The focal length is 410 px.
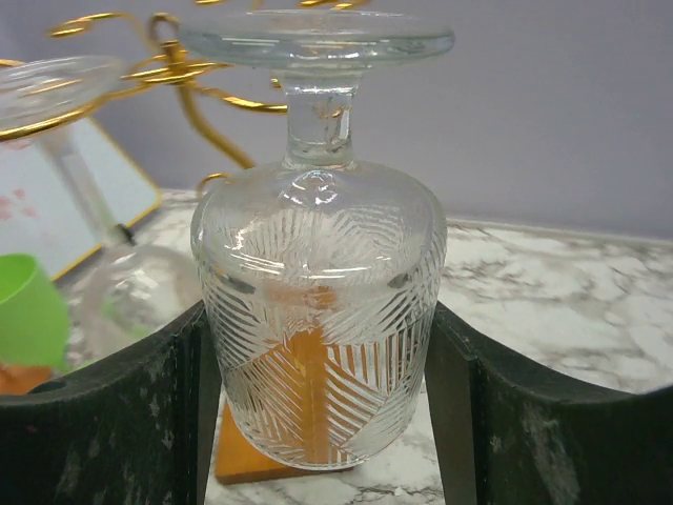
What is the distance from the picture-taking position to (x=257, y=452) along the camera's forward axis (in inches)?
14.14

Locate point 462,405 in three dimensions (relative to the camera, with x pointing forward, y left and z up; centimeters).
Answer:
(8.9, -2.6, -3.2)

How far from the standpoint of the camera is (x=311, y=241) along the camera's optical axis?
0.282 feet

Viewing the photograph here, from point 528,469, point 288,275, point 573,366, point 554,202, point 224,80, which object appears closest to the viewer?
point 528,469

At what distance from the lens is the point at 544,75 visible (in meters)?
0.479

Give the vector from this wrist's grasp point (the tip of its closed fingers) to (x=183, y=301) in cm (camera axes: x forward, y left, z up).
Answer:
(5.1, 7.0, -0.3)

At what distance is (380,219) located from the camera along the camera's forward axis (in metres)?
0.089

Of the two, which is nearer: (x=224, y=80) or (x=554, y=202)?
(x=554, y=202)

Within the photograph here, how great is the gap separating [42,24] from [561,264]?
2.874 feet

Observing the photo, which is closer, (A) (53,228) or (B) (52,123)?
(B) (52,123)

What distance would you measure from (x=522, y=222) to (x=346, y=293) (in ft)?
1.947

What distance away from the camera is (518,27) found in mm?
457

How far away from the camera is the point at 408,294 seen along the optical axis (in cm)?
9.2

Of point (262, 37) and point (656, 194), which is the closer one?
point (262, 37)

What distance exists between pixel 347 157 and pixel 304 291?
0.034m

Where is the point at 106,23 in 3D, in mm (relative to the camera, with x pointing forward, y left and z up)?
(623, 357, 355)

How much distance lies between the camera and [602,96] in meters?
0.474

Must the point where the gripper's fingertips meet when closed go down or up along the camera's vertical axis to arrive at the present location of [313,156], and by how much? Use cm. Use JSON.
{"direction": "up", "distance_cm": 4.2}

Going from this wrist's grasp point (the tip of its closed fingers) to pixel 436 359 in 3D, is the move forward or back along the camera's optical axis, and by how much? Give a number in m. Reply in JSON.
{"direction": "back", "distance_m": 0.038}

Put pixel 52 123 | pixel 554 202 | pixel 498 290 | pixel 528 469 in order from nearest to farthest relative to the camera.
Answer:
1. pixel 528 469
2. pixel 52 123
3. pixel 498 290
4. pixel 554 202

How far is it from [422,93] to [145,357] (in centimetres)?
53.0

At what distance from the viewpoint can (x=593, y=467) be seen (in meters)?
0.048

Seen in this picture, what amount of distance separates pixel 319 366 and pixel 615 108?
54.1 centimetres

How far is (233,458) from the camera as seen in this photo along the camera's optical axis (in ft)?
1.173

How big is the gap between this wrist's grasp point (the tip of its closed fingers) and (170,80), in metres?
0.172

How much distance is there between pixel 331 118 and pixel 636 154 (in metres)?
0.563

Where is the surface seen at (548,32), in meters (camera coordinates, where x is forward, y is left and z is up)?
(0.451, -0.231, 0.247)
